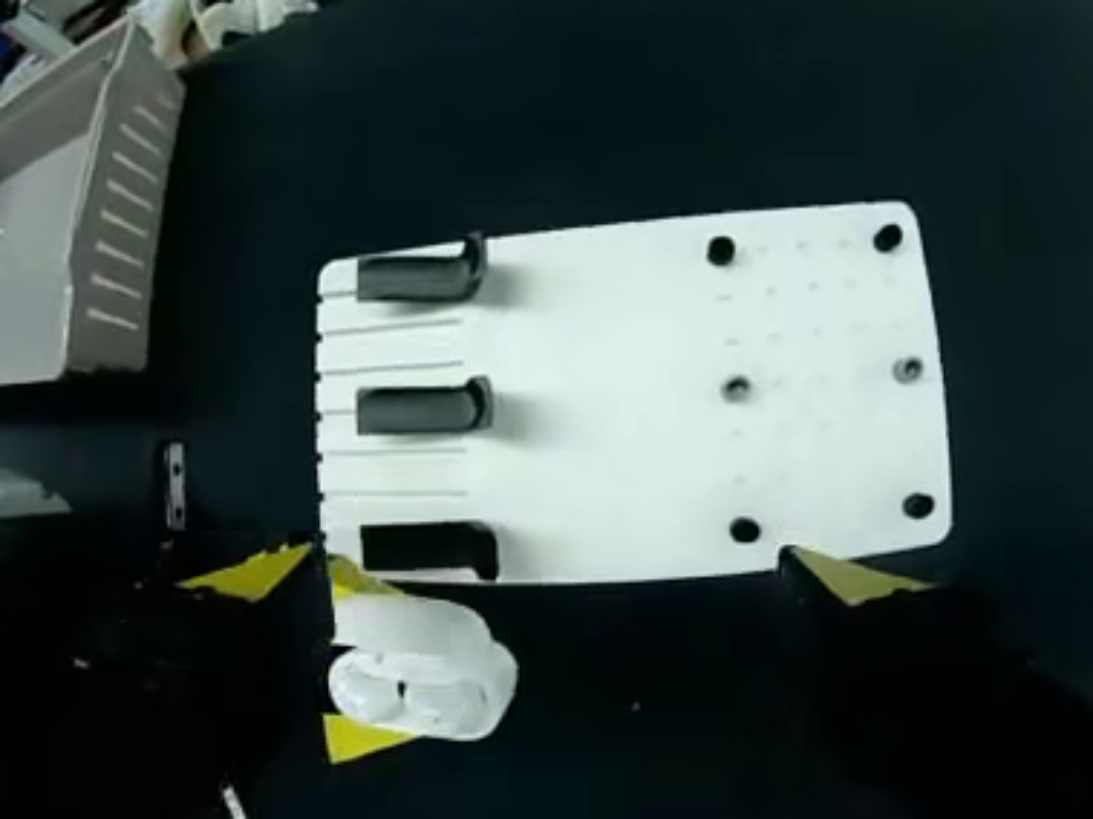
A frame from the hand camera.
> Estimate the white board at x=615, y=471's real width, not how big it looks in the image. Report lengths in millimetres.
159
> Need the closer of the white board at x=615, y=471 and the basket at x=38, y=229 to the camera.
white board
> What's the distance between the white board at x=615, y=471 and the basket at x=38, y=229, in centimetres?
52.1
